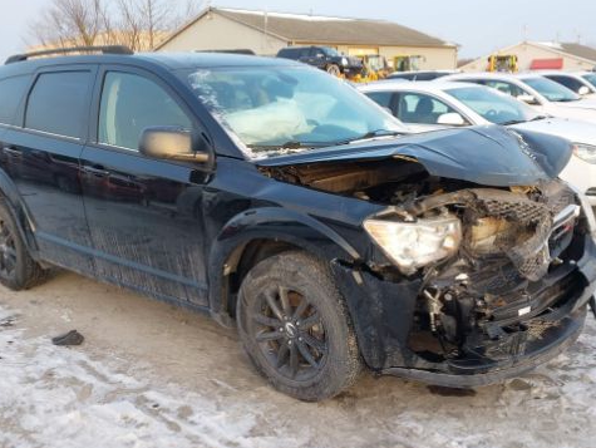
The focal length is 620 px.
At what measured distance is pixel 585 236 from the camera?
3.77 metres

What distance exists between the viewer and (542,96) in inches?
427

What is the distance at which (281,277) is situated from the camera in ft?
10.6

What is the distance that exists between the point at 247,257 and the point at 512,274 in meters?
1.43

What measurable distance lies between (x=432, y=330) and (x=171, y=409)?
149 centimetres

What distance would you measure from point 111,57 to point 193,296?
1776 millimetres

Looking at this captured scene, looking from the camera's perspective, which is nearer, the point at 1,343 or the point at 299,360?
the point at 299,360

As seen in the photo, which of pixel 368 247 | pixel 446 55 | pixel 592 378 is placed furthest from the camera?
pixel 446 55

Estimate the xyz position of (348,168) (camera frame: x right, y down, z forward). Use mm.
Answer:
(282, -308, 3455)

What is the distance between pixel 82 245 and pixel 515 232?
297 cm

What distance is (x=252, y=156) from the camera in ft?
11.3

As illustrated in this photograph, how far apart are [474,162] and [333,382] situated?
1307mm

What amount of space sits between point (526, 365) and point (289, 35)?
43.3 metres

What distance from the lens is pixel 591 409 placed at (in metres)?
3.15

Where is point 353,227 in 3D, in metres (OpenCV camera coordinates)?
(0.26, 0.02, 2.88)

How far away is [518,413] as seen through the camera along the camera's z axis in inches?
124

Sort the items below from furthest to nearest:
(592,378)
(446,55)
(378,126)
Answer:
1. (446,55)
2. (378,126)
3. (592,378)

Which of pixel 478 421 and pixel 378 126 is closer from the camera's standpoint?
pixel 478 421

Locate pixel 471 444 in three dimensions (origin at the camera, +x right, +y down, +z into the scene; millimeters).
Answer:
(836, 1066, 2915)

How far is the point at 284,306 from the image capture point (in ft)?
10.8

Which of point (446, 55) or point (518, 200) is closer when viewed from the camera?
point (518, 200)

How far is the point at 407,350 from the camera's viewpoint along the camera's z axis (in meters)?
2.84

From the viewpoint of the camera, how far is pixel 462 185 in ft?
10.6
